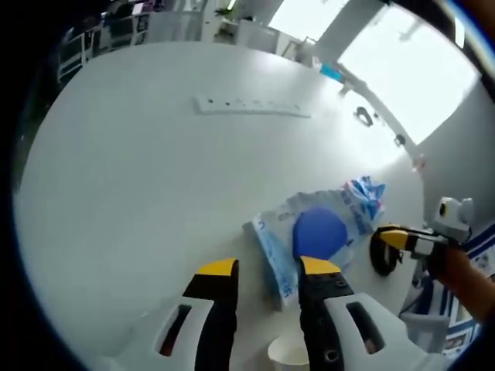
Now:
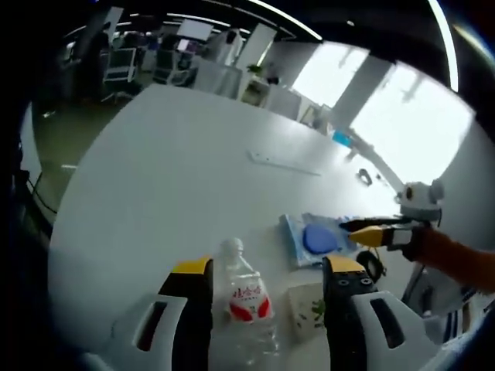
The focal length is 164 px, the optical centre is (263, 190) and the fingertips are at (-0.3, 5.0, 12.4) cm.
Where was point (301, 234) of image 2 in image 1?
[288, 238]
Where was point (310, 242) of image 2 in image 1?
[304, 244]
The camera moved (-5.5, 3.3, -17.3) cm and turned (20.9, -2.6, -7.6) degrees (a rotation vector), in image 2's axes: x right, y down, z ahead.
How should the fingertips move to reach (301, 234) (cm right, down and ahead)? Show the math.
Match in image 1: (288, 238)
Lens distortion: small
With the camera's turn undone = (288, 238) rotated by (-20.9, 2.6, 7.6) degrees = (289, 320)
Disparity in y = 320 - 234 = 86 px
Pixels from centre = 320 - 190 = 130 px
Depth = (focal length · move down - pixels from centre · move ahead) / disparity = (164 · 3.3 - 130 · (-17.3)) / 86 = (541.2 - (-2249)) / 86 = 2790.2 / 86 = 32.4 cm
Right of the camera ≈ 7.9 cm
Down from the camera ≈ 9.1 cm
Offset = (right, down, depth) - fingertips = (7.9, 9.1, 32.4) - (-0.3, 5.0, 12.4) = (8.2, 4.1, 20.0) cm
Would the fingertips close on that exact spot? no
